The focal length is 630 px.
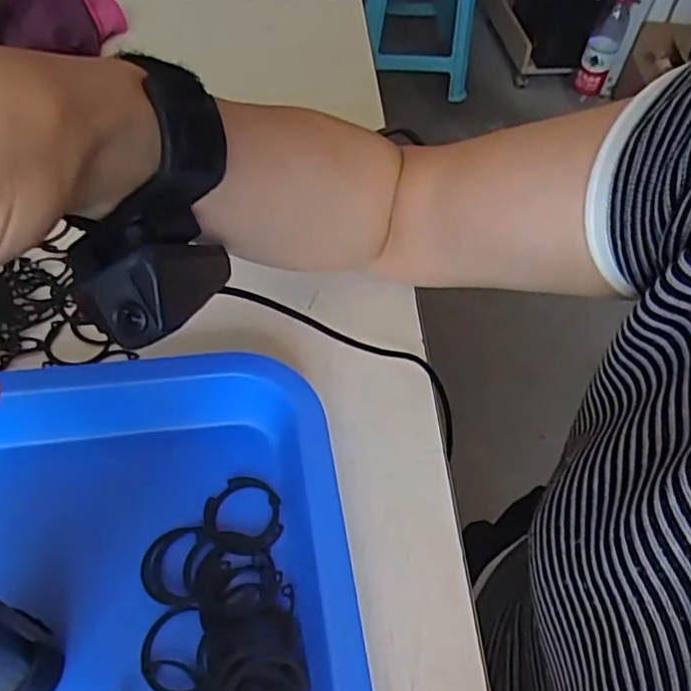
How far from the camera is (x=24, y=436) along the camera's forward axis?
313 millimetres

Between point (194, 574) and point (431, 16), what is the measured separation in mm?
2154

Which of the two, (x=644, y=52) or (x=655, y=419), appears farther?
(x=644, y=52)

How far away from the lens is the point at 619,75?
188.8 centimetres

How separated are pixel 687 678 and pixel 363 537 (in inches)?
5.93

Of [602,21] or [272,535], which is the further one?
[602,21]

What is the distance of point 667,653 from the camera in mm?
203

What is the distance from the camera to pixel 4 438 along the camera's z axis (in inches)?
12.28

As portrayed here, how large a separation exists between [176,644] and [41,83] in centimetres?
22.0

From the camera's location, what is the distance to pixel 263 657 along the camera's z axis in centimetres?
26.1

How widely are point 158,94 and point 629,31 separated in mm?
1967

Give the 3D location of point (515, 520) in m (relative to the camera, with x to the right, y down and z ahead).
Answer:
(0.136, 0.140, 0.504)

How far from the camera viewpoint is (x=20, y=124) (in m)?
0.152

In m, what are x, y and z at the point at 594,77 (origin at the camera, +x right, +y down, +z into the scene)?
(0.725, -0.779, 1.880)

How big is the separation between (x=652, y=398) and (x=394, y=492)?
13.3 centimetres

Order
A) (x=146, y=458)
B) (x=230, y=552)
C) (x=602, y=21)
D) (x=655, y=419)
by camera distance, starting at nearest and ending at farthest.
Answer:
1. (x=655, y=419)
2. (x=230, y=552)
3. (x=146, y=458)
4. (x=602, y=21)

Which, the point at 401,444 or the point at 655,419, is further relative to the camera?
the point at 401,444

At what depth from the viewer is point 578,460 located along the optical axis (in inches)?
10.80

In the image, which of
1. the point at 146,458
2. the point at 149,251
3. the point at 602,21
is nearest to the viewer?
the point at 149,251

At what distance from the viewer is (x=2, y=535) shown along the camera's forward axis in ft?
0.957

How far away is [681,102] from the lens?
0.232 m

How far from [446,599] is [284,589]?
0.076 metres

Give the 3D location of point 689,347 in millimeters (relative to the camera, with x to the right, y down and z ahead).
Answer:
(128, 1, 237)
